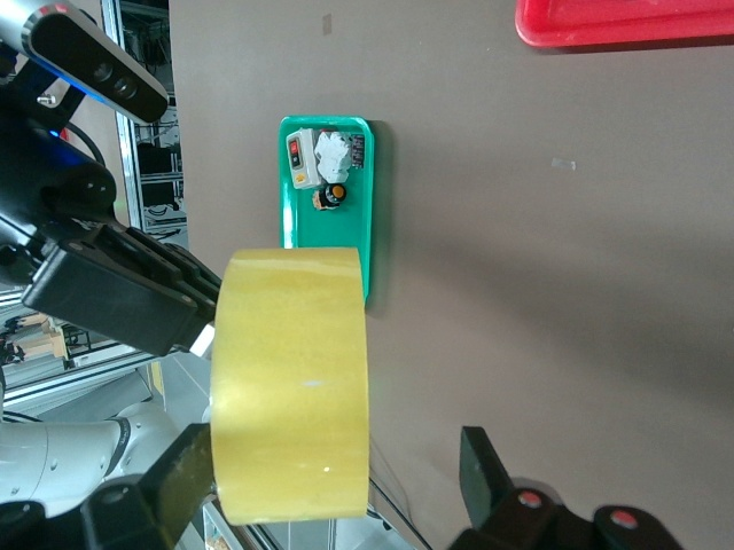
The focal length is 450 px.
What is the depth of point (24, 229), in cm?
23.0
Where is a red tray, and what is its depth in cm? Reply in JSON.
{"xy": [548, 23], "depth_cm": 46.9}
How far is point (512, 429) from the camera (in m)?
0.63
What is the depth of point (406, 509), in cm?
84.9
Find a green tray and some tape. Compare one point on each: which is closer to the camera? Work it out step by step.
Green tray: at (306, 228), depth ≈ 88.4 cm
Tape: at (289, 360), depth ≈ 14.8 cm
Compare the depths: 14.8 < 88.4
Closer: tape
